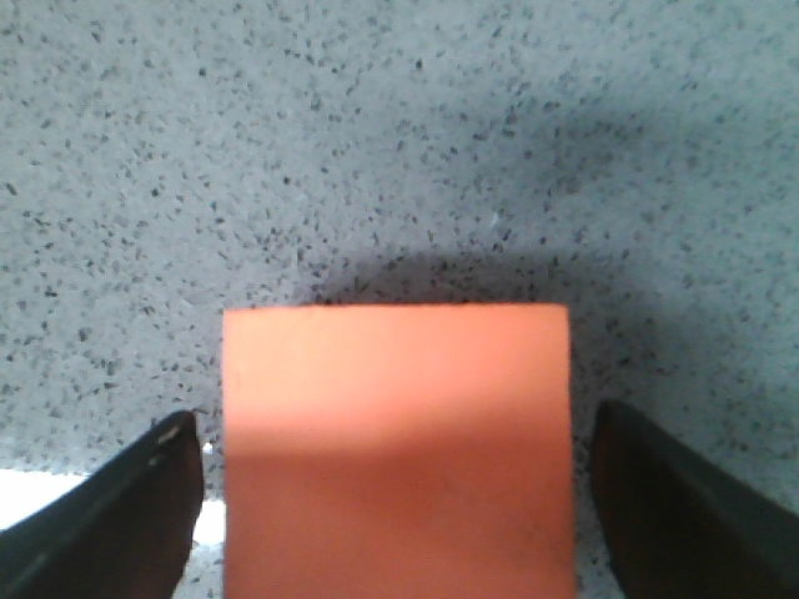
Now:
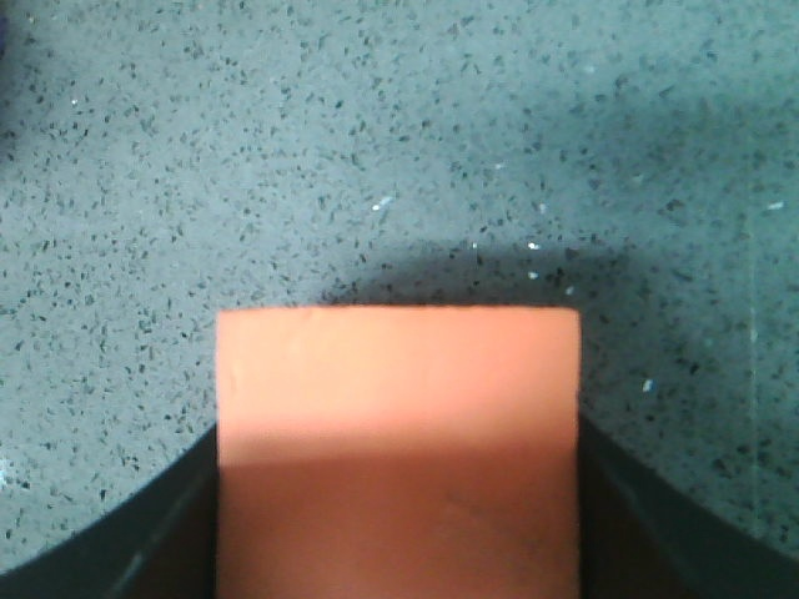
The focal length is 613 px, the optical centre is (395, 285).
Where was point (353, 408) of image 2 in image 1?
moved
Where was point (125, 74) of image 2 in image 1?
out of view
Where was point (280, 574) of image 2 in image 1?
on the gripper
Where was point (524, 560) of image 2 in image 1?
on the gripper
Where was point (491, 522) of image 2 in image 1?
moved
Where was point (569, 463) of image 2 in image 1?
on the gripper
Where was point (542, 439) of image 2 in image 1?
moved
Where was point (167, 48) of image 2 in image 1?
out of view
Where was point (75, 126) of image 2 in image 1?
out of view
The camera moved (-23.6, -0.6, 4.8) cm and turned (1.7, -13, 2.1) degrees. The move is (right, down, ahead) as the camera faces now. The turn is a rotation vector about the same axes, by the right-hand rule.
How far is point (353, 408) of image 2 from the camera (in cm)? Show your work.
Same point in image 1: it moved, so can't triangulate
Depth ≈ 9.7 cm
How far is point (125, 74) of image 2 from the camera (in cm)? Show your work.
Same point in image 1: out of view, so can't triangulate
Depth ≈ 19.5 cm
